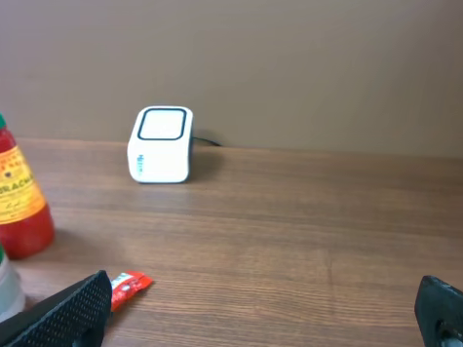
1. Is the gripper going to be short of the thin red packet near (132, 282) even after moving 10cm in the direction it points? (Y/N)
Y
2. The gripper needs to line up with the white scanner near (160, 142); what side-to-side move does that take (cm)?
Taken left-right from the claw, the white scanner near (160, 142) is located 16.0cm left.
3. Depth of the red sauce bottle near (10, 204) from the viewer (cm)?
The distance between the lens and the red sauce bottle near (10, 204) is 31.2cm.
4. Tell me the sideways distance I'd have to cover to line up with the thin red packet near (132, 282). Give it in cm.
Lining my fingers up with the thin red packet near (132, 282) takes a sideways move of 12.9cm left.
